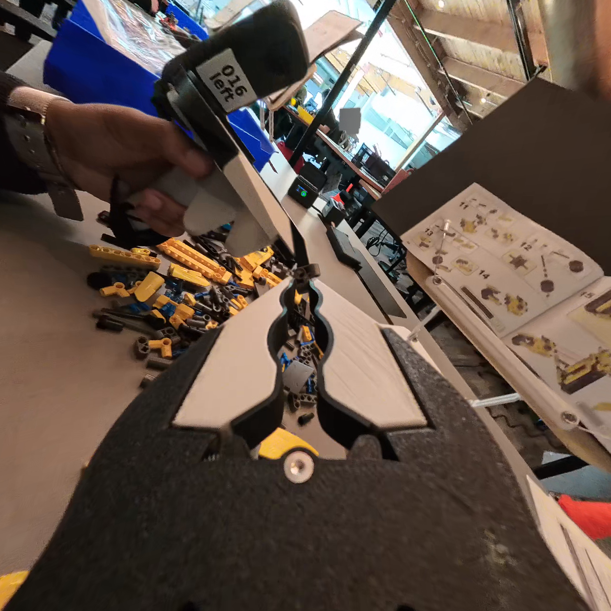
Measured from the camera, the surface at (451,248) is 0.347 m away.
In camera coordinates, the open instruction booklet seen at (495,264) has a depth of 0.317 m.
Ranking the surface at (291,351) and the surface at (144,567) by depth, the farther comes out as the surface at (291,351).
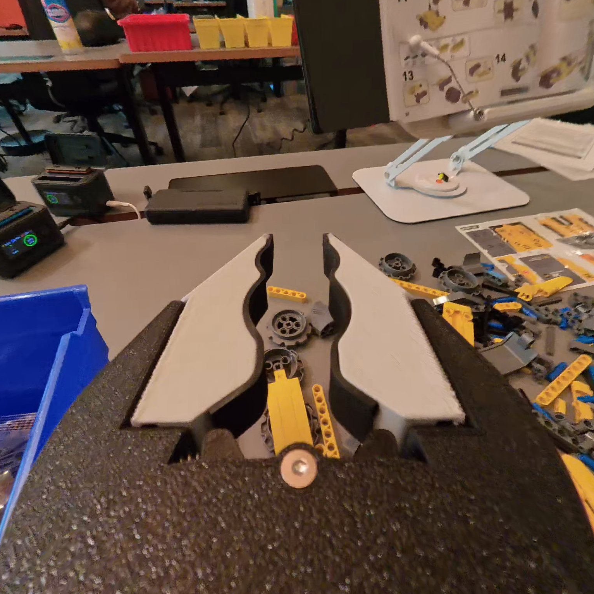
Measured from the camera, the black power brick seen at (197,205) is 0.391 m away.
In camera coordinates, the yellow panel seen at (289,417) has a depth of 0.211 m.
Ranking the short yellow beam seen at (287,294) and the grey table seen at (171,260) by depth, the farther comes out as the grey table.
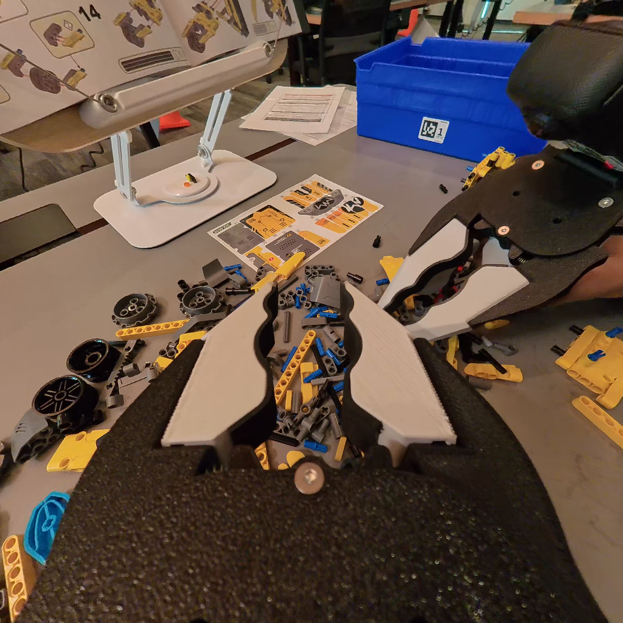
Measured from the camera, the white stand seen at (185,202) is 0.353 m away.
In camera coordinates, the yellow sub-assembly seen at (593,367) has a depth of 0.200 m.
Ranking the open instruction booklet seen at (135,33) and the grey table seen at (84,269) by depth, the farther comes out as the grey table.
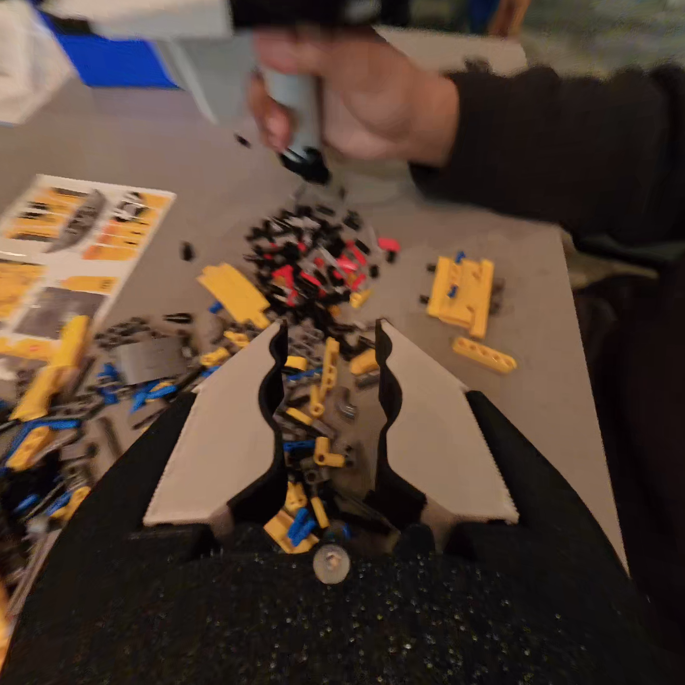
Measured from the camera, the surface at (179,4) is 0.129 m away.
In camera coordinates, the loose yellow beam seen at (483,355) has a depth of 0.222 m.
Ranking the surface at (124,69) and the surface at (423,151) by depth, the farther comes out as the surface at (124,69).
